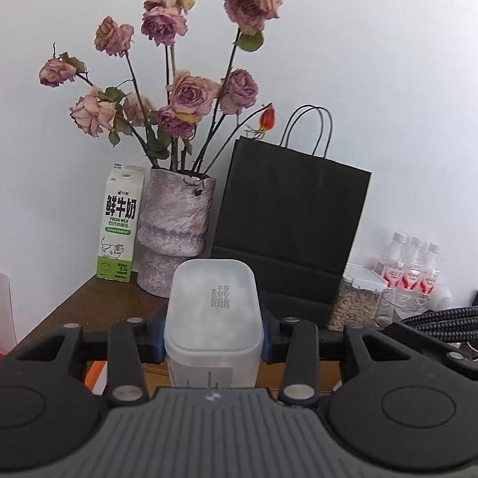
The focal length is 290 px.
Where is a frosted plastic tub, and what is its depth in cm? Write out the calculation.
Location: (212, 318)
Edges: (165, 322), (262, 324)
Size in the image = sqrt((262 - 165)**2 + (324 - 322)**2) = 97 px
Actual size ~ 4.0 cm
Distance = focal length * actual size / size in the image = 290 * 4.0 / 97 = 12.0 cm
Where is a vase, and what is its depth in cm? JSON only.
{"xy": [175, 216], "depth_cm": 51.2}
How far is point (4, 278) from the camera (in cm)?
72.6
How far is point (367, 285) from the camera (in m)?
0.522
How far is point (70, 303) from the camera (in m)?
0.457
